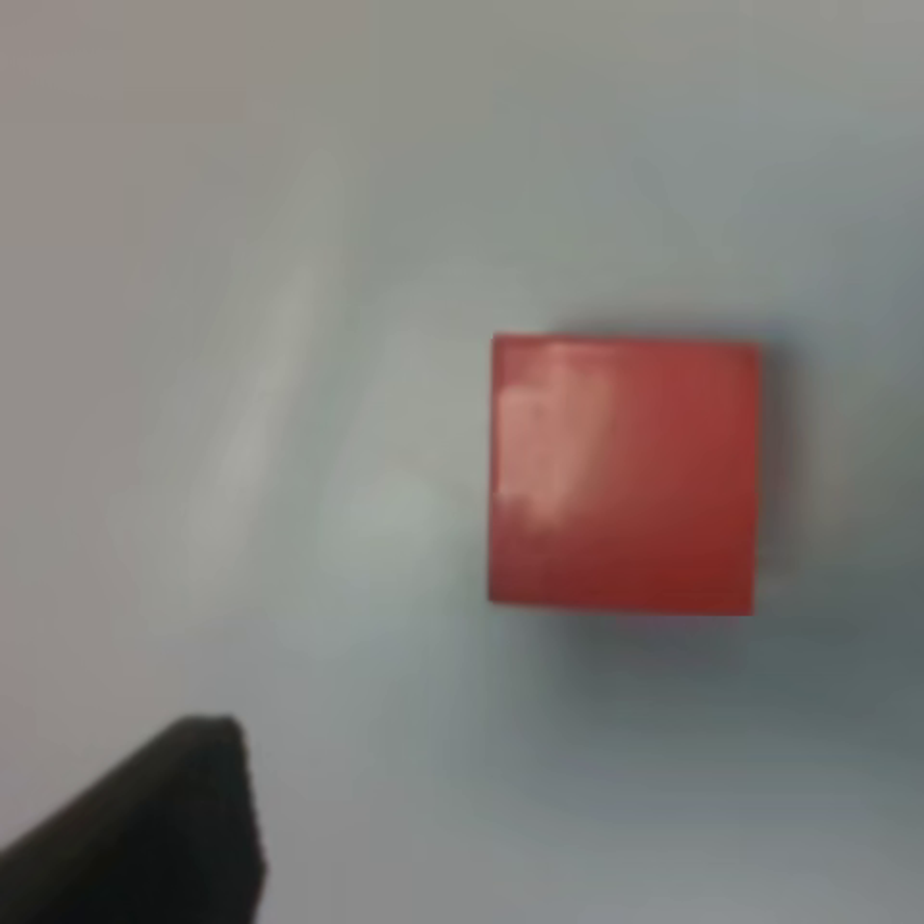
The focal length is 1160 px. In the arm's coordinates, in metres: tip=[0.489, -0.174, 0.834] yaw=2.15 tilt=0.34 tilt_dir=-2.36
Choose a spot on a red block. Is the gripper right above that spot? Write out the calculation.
Red block: at (624, 476)
Spot straight below the gripper: (672, 608)
Error right in the picture ≈ -0.006 m
Error up in the picture ≈ 0.027 m
Picture right, in the arm's axes = (cos(yaw), sin(yaw)) = (cos(2.15), sin(2.15)) = (-0.547, 0.837)
Picture up, in the arm's axes = (-sin(yaw), cos(yaw)) = (-0.837, -0.547)
Move = error right × picture right + error up × picture up = -0.006 × (-0.547, 0.837) + 0.027 × (-0.837, -0.547) = (-0.019, -0.020) m
Goal = tip + move = (0.489, -0.174) + (-0.019, -0.020) = (0.470, -0.194) m
Distance to move = √((-0.019)² + (-0.020)²) = 0.028 m
Lined up (within 0.02 m)? 0.028 ≥ 0.02, so no
